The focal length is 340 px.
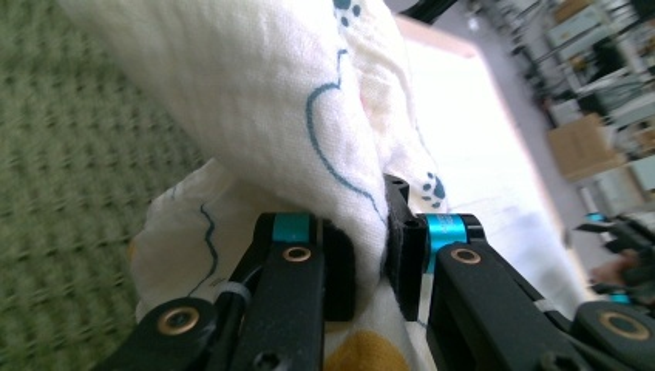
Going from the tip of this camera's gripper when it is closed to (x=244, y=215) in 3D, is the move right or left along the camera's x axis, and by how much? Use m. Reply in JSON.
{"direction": "left", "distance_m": 0.037}

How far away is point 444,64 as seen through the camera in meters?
0.566

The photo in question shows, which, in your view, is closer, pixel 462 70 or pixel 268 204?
pixel 268 204

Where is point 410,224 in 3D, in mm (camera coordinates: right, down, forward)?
(21, 10, 86)

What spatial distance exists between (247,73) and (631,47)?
4076mm

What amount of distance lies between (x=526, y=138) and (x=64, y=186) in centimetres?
283.8

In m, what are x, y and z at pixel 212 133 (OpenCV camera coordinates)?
(-0.026, -0.012, 0.077)

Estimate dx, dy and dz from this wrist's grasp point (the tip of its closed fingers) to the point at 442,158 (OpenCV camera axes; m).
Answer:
(0.144, -0.043, 0.334)

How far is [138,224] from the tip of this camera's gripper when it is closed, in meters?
0.145

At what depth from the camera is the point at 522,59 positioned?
3.200 metres

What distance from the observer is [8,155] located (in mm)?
170

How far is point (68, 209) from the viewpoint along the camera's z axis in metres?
0.177

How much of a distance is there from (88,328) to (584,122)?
324.3 cm

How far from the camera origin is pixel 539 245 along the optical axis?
0.540 m

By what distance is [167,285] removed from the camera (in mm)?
111

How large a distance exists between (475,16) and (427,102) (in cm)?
288.6

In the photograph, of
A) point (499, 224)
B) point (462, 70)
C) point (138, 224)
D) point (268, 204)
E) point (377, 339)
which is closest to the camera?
point (377, 339)

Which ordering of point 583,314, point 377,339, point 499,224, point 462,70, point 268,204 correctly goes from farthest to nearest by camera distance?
1. point 462,70
2. point 499,224
3. point 268,204
4. point 377,339
5. point 583,314

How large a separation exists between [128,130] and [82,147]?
28mm

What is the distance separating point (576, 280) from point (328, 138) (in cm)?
69.1

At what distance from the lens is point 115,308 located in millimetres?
174

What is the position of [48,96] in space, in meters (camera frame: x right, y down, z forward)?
(-0.160, -0.051, 0.190)

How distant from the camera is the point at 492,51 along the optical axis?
8.968 ft

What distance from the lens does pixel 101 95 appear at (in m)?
0.208

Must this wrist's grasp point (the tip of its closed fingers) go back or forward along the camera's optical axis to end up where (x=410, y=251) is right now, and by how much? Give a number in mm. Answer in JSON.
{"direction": "back", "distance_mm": 30}

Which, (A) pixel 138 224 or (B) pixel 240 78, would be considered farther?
(A) pixel 138 224

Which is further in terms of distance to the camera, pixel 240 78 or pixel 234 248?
pixel 234 248
